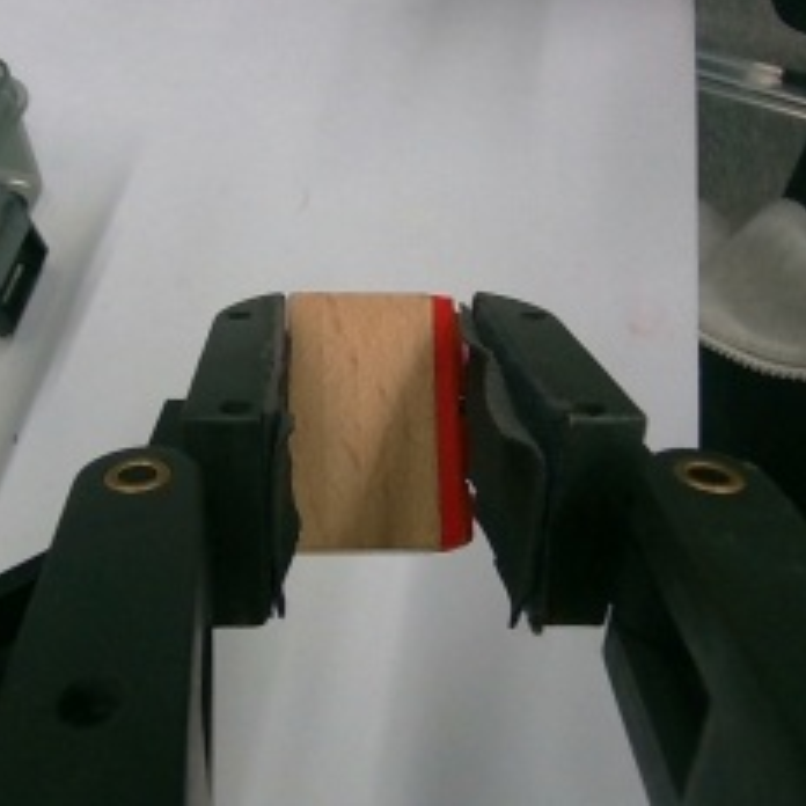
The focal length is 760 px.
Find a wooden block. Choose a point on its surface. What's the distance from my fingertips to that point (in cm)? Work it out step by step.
Where the fingertips would meet: pixel (394, 402), depth ≈ 11.2 cm
Wooden block: pixel (373, 342), depth ≈ 9.6 cm
Ahead = object depth − fingertip depth = 9.6 − 11.2 = -1.6 cm
Right of the fingertips ≈ -0.4 cm
Down from the fingertips ≈ -0.8 cm
Distance = √(ahead² + right² + down²) = √((-1.6)² + (-0.4)² + (-0.8)²) = 1.8 cm
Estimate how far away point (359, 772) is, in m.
0.16
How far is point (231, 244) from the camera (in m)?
0.21
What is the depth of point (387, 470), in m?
0.09
